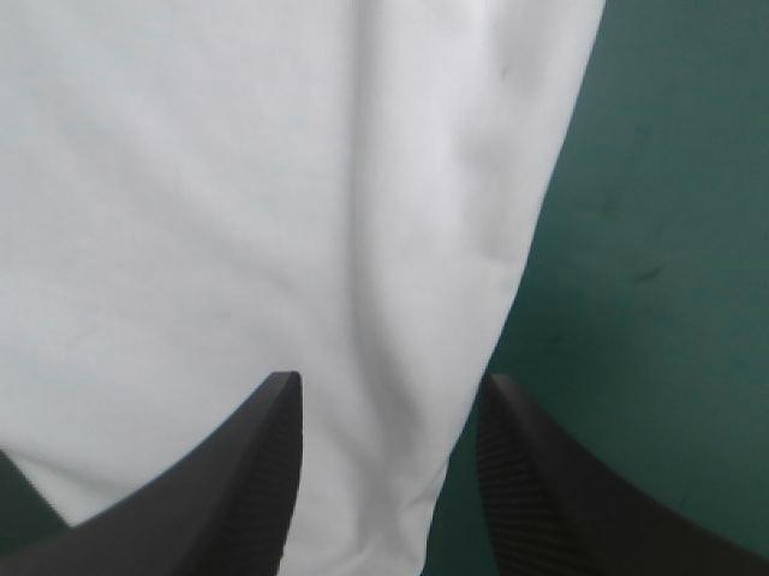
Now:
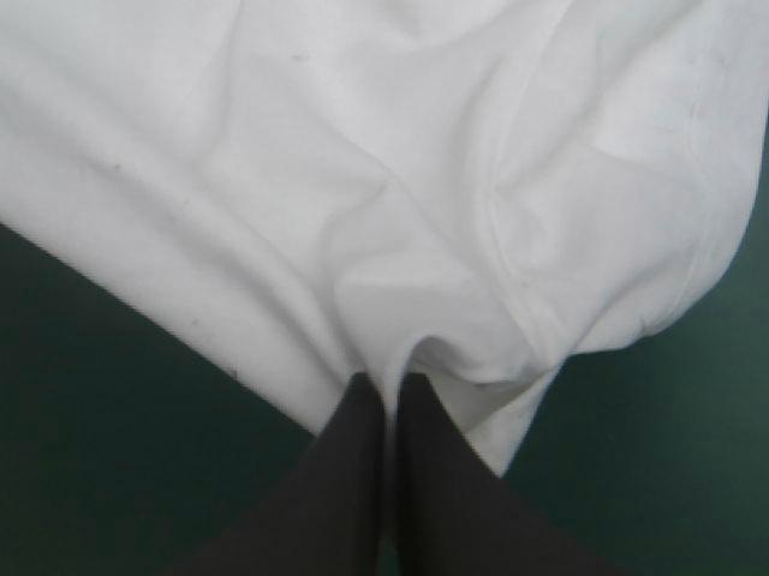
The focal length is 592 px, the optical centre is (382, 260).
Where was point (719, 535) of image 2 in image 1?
[761, 409]
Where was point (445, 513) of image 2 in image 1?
on the gripper
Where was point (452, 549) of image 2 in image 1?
on the gripper
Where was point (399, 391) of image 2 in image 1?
on the gripper
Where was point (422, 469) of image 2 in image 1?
on the gripper
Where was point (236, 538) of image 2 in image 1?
on the gripper
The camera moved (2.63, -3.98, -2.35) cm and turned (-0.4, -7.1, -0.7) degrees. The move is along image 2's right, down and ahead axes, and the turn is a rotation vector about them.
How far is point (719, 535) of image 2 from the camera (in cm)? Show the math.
Same point in image 1: (761, 409)
Lens distortion: small
Without the rotation = (761, 409) rotated by (0.4, 7.1, 0.7) degrees = (871, 424)
Shift in x = 871 - 719 = 152 px
Pixels from centre = 871 - 382 = 489 px
Depth = (focal length * move right - pixels from centre * move ahead) / shift = (592 * 2.63 - 489 * (-2.35)) / 152 = (1556.96 - (-1149.15)) / 152 = 2706.11 / 152 = 17.8 cm
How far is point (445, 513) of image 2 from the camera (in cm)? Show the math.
Same point in image 1: it moves with the camera, so can't triangulate
Estimated depth ~ 7.2 cm
